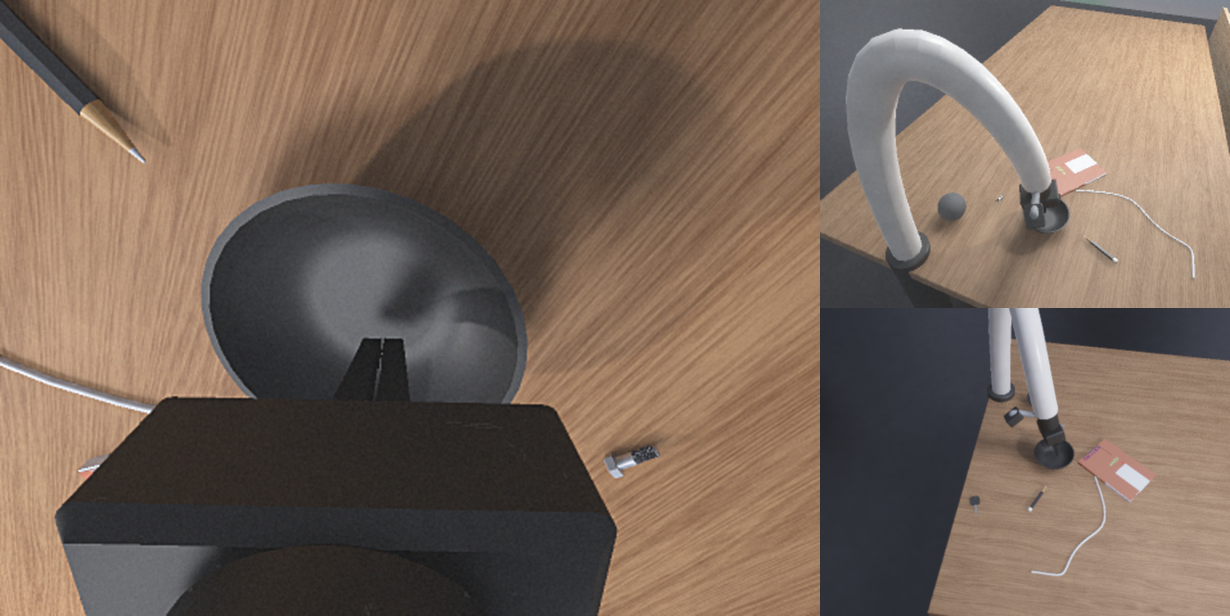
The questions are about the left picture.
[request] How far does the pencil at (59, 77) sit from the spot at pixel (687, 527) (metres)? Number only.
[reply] 0.316
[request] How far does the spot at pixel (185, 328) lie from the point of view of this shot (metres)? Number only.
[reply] 0.211
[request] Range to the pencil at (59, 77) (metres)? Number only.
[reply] 0.149
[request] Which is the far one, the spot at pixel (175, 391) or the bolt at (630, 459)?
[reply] spot at pixel (175, 391)
